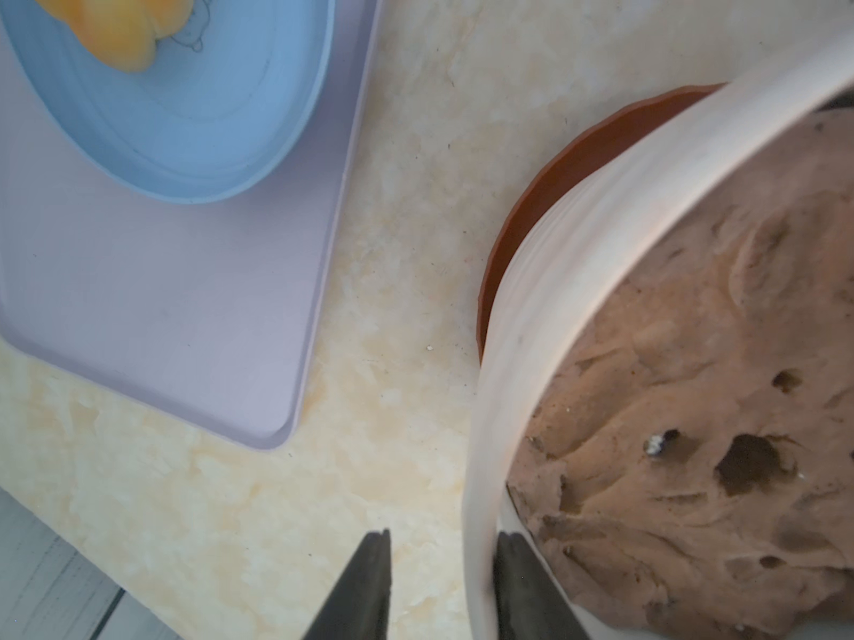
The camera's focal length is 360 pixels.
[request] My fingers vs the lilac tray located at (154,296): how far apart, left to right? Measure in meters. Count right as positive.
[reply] -0.195
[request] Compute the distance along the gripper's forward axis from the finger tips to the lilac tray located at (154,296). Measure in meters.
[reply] 0.177
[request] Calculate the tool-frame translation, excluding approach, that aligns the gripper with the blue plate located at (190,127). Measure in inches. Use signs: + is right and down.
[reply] [-5.5, -3.7]
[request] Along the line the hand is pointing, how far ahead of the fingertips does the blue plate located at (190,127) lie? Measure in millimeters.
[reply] 177
